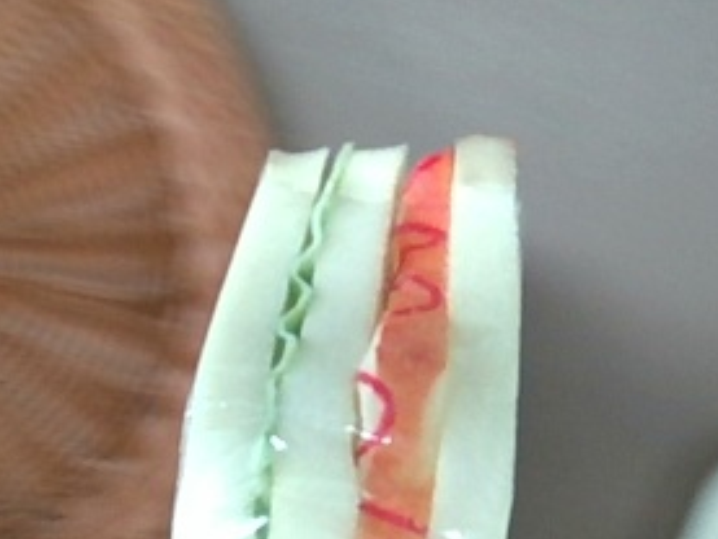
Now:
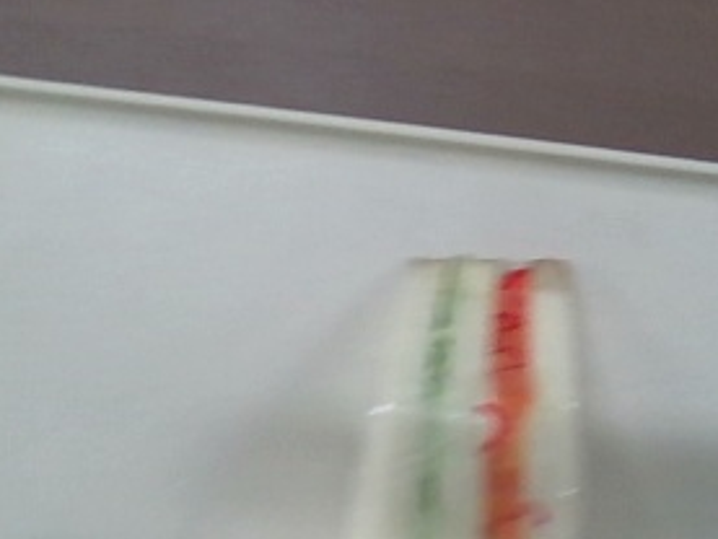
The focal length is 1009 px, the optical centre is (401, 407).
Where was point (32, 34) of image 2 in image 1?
out of view
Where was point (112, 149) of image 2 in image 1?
out of view
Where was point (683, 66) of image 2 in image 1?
out of view
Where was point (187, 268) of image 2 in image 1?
out of view
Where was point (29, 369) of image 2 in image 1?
out of view
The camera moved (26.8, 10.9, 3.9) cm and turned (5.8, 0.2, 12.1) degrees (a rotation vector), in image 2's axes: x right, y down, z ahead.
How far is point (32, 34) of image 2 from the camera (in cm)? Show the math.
Same point in image 1: out of view, so can't triangulate
Depth by eye: about 29.4 cm
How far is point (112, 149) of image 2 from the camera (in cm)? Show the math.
Same point in image 1: out of view, so can't triangulate
Depth by eye: about 29.6 cm
